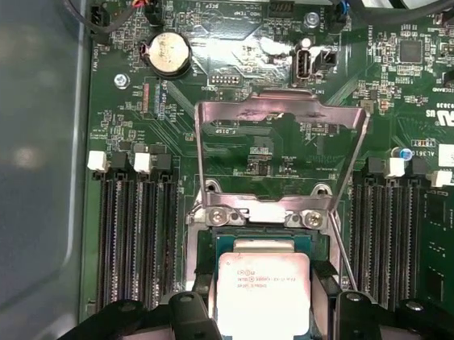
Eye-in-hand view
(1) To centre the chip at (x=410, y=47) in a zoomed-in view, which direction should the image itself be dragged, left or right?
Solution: left
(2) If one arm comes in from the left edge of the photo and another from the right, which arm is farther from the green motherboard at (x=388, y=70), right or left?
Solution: left
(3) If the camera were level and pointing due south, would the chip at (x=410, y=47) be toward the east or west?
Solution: west
